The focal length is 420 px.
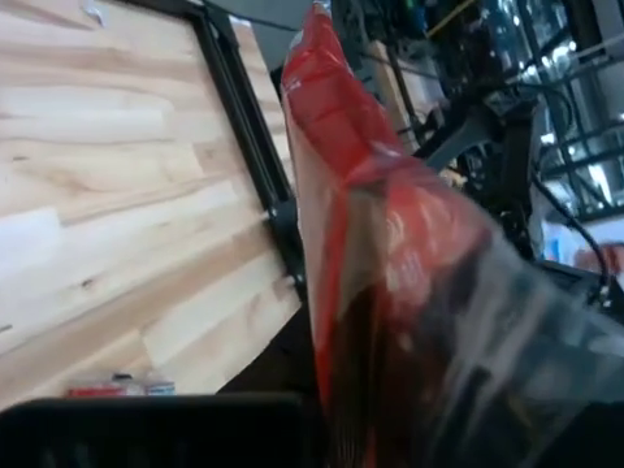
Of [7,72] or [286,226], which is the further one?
[286,226]

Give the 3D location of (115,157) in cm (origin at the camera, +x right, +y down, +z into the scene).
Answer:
(-20.5, -7.9, 43.4)

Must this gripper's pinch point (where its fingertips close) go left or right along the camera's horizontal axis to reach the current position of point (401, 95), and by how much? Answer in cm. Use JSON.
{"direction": "right", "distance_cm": 37.9}

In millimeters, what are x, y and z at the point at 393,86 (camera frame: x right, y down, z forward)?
(347, -632, 1813)

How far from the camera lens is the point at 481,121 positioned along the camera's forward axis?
0.613 meters

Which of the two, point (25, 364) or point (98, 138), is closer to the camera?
point (25, 364)

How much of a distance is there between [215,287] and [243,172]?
198 millimetres

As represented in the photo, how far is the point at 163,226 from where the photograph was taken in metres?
0.468

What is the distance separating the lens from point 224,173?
0.592 metres

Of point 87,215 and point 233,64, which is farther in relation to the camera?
point 233,64

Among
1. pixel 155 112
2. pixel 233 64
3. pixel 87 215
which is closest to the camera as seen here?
pixel 87 215

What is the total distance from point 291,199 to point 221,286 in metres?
0.223

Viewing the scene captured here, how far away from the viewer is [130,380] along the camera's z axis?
389mm

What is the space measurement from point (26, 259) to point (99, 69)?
224 mm

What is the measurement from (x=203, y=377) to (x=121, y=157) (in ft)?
0.839

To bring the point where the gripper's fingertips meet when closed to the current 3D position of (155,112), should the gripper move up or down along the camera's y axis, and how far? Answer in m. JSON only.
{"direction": "up", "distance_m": 0.166}

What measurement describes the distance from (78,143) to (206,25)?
0.314 metres

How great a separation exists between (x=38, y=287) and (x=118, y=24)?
0.323m

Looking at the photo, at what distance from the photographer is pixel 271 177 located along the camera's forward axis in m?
0.667

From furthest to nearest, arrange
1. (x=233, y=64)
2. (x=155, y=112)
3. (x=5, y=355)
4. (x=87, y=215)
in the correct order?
(x=233, y=64)
(x=155, y=112)
(x=87, y=215)
(x=5, y=355)

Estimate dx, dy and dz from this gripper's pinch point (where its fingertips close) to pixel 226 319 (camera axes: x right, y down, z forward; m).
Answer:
(-0.115, 0.086, 0.415)

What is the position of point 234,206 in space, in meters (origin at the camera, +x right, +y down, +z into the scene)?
(-0.110, -0.039, 0.595)

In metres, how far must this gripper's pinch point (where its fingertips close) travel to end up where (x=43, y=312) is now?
0.325

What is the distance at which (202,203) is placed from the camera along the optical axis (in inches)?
21.06

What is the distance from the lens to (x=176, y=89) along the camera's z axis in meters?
0.546

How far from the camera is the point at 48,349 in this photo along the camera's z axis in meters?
0.335

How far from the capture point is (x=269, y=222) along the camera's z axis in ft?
2.156
